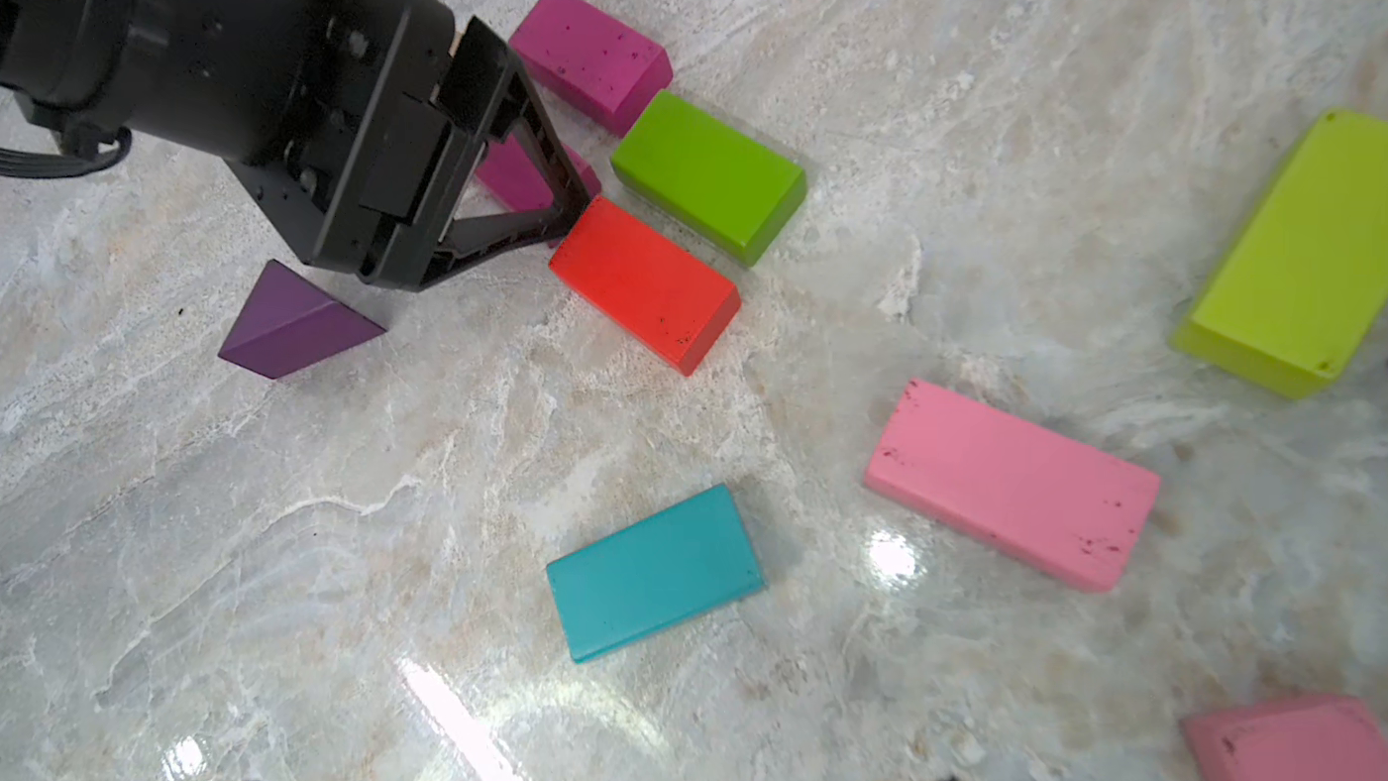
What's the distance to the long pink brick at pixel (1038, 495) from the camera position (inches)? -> 7 inches
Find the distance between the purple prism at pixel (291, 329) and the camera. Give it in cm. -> 25 centimeters
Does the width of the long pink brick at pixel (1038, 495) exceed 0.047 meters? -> No
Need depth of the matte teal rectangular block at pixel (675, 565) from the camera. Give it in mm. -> 194 millimeters
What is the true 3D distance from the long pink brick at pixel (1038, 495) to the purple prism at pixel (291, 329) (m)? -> 0.25 meters
